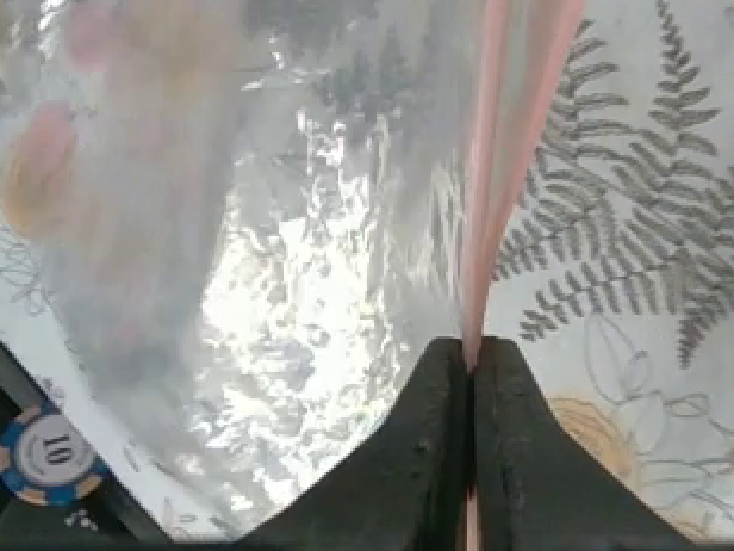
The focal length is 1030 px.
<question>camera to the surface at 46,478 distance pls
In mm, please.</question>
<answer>375 mm.</answer>
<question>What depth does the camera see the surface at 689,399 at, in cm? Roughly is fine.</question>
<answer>26 cm.</answer>
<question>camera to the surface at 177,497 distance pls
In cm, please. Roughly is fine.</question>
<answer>35 cm.</answer>
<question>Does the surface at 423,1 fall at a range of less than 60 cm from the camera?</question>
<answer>Yep.</answer>
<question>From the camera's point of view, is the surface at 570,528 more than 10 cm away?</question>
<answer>Nope.</answer>
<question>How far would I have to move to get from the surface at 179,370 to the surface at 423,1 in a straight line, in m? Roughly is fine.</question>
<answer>0.14 m.</answer>
